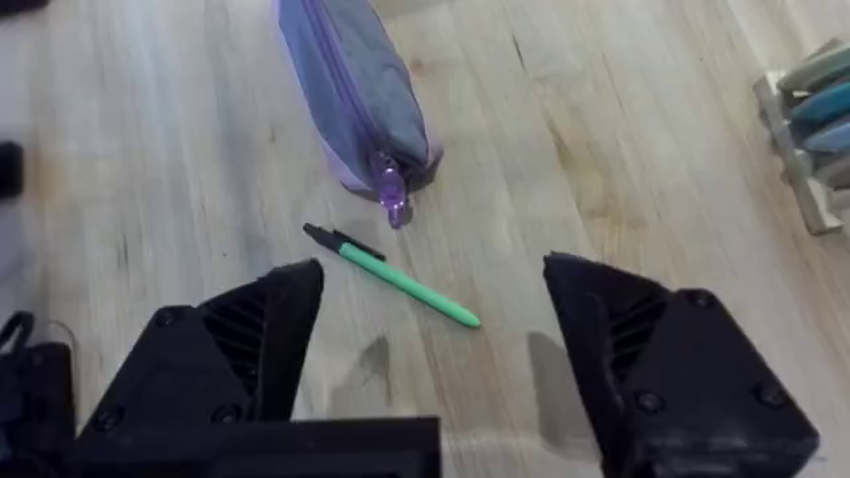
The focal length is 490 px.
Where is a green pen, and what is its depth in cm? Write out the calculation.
Location: (335, 239)
Edge pixels: (306, 224), (479, 322)
Apparent size = sqrt((479 - 306)^2 + (322 - 224)^2) = 199 px
Physical size ≈ 14.6 cm
Depth = focal length * physical size / apparent size = 490 * 14.6 / 199 = 35.9 cm
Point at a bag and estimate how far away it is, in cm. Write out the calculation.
Location: (381, 153)
Edge pixels: (316, 123), (409, 83)
Apparent size = sqrt((409 - 316)^2 + (123 - 83)^2) = 101 px
Physical size ≈ 7.0 cm
Depth = focal length * physical size / apparent size = 490 * 7.0 / 101 = 34.0 cm
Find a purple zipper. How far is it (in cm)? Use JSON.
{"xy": [391, 186], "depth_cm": 32.9}
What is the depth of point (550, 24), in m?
0.408
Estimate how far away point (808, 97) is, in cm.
34.2
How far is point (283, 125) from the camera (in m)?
0.389
